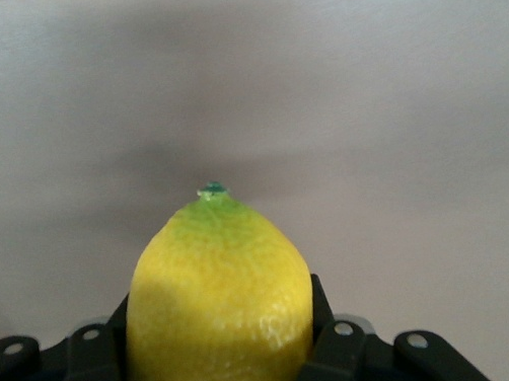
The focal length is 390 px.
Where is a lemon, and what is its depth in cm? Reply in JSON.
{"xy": [219, 312], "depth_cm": 10.3}
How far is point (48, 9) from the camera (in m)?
0.242
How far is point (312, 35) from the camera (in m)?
0.240
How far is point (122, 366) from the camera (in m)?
0.113
